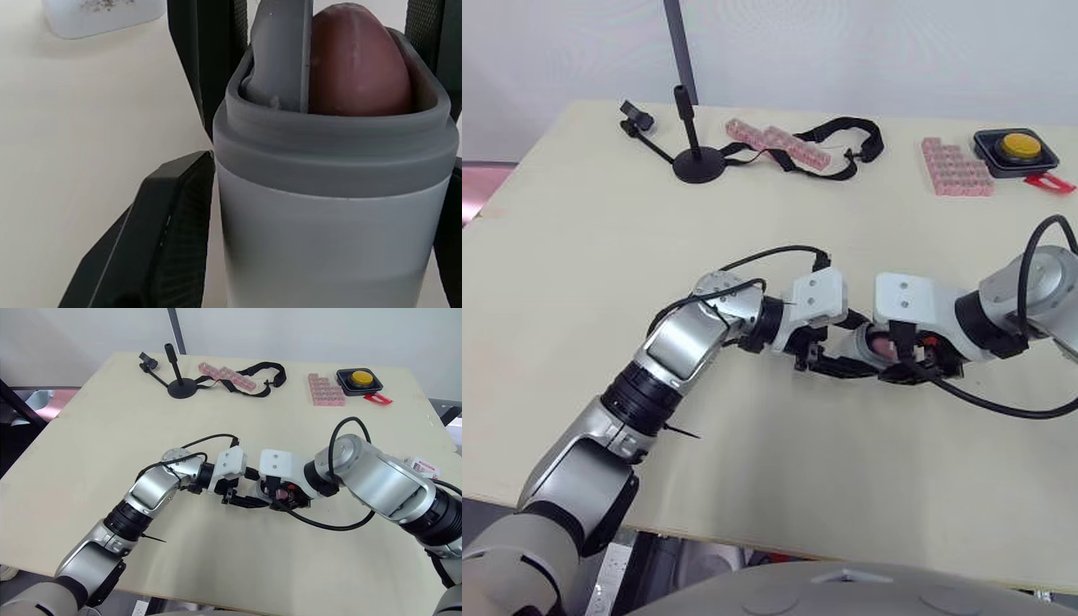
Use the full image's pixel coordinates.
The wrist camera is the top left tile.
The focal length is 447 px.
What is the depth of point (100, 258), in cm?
6.5
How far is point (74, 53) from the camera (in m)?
0.224
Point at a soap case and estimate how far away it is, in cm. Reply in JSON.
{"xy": [328, 256], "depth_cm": 7.4}
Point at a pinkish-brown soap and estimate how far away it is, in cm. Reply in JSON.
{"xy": [356, 55], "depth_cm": 7.9}
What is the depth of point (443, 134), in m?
0.073
